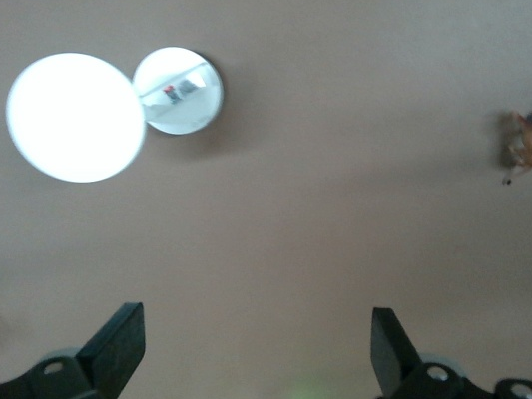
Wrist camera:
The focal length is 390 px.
Query: Lining up with the white disc at (x=74, y=108) — what's the left/right and up/down move for the gripper?
Result: left by 17.9 cm and up by 11.3 cm
Query: Quick check: fingertips to the white disc at (x=74, y=108), along the approach axis, how far?
Result: roughly 19.4 cm
